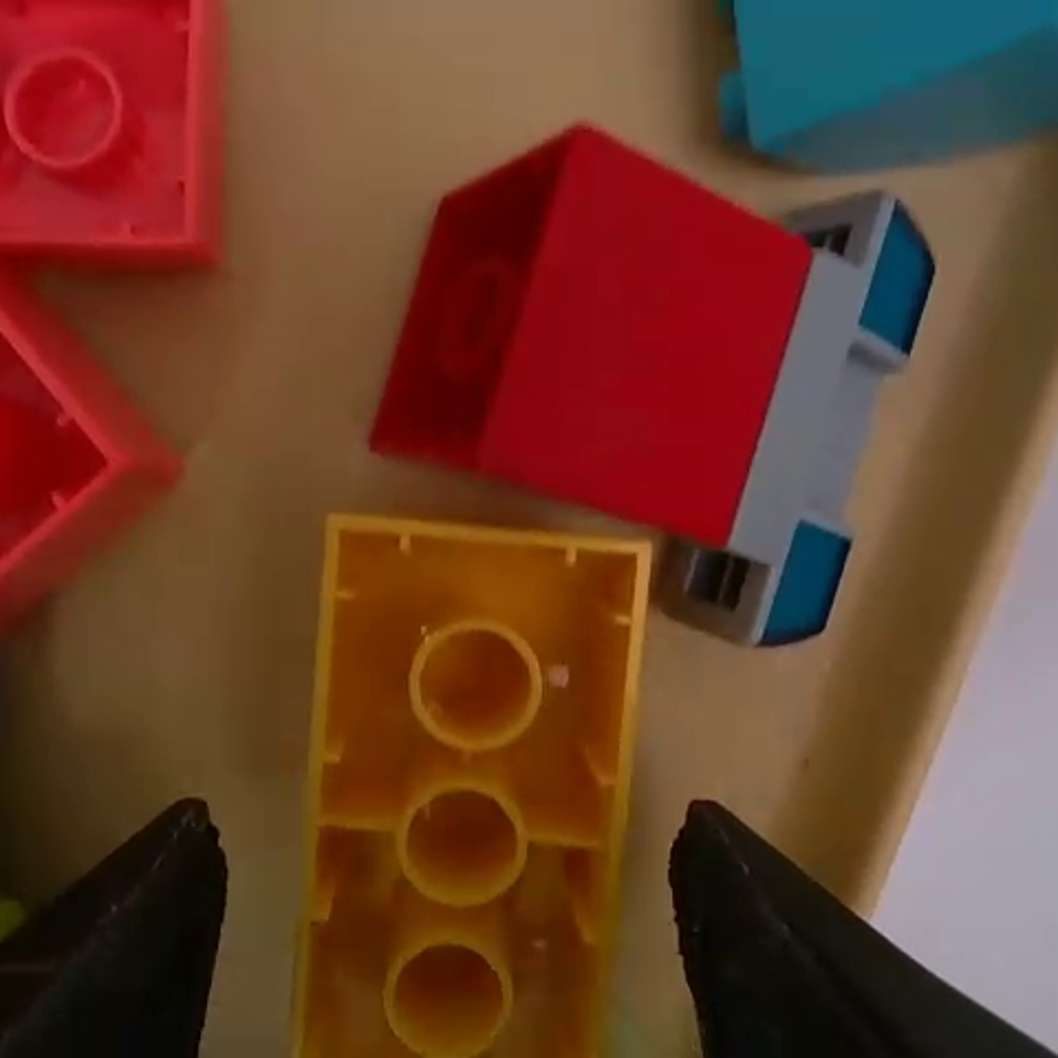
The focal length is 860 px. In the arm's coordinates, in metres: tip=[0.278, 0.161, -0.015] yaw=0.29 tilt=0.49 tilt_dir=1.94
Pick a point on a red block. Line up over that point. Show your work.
Red block: pixel (642, 355)
Where the gripper would land: (444, 849)
Error right in the image ≈ 0.020 m
Error up in the image ≈ 0.050 m
Image right, in the arm's axes = (cos(yaw), sin(yaw)) = (cos(0.29), sin(0.29)) = (0.958, 0.286)
Image up, in the arm's axes = (-sin(yaw), cos(yaw)) = (-0.286, 0.958)
Move = error right × image right + error up × image up = 0.020 × (0.958, 0.286) + 0.050 × (-0.286, 0.958) = (0.005, 0.054) m
Target = tip + move = (0.278, 0.161) + (0.005, 0.054) = (0.283, 0.215) m
Distance to move = √(0.005² + 0.054²) = 0.054 m
Already lined up (within 0.02 m)? 0.054 ≥ 0.02, so no
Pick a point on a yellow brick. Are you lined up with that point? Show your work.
Yellow brick: pixel (477, 761)
Where the gripper would land: (444, 849)
Error right in the image ≈ 0.004 m
Error up in the image ≈ 0.010 m
Image right, in the arm's axes = (cos(yaw), sin(yaw)) = (cos(0.29), sin(0.29)) = (0.958, 0.286)
Image up, in the arm's axes = (-sin(yaw), cos(yaw)) = (-0.286, 0.958)
Move = error right × image right + error up × image up = 0.004 × (0.958, 0.286) + 0.010 × (-0.286, 0.958) = (0.001, 0.011) m
Target = tip + move = (0.278, 0.161) + (0.001, 0.011) = (0.279, 0.172) m
Distance to move = √(0.001² + 0.011²) = 0.011 m
Lined up (within 0.02 m)? 0.011 < 0.02, so yes
